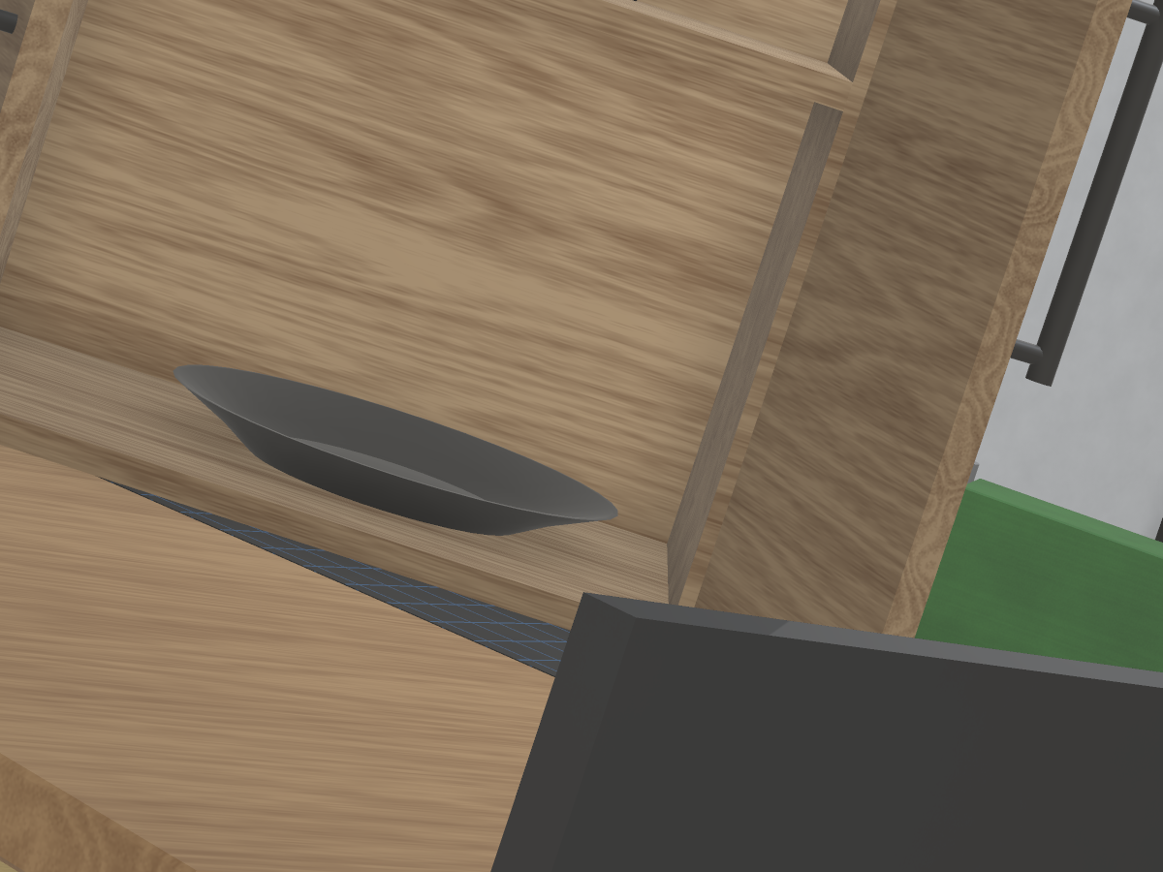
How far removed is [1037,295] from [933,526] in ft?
13.901

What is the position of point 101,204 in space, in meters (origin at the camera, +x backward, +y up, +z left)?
(-2.050, 0.114, 0.236)

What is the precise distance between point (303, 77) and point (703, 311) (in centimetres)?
22.7

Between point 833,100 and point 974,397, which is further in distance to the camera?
point 833,100

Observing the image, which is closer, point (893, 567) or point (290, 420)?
point (893, 567)

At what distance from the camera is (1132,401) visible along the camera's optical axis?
19.637 ft

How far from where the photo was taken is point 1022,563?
1.953 metres

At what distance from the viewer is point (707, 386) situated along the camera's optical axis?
2.056 metres

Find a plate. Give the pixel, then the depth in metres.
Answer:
(391, 452), 2.013 metres

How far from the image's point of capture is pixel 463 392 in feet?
6.752

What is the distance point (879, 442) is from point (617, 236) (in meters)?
0.396

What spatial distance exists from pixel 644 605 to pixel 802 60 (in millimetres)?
812

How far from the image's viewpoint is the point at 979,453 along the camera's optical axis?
19.210 ft

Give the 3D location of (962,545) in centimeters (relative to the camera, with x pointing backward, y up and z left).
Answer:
(-196.0, -5.2, -17.9)

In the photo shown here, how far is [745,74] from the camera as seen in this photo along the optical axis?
1.779 metres

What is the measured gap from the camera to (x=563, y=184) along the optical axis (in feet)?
6.709

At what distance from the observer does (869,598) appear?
1651mm
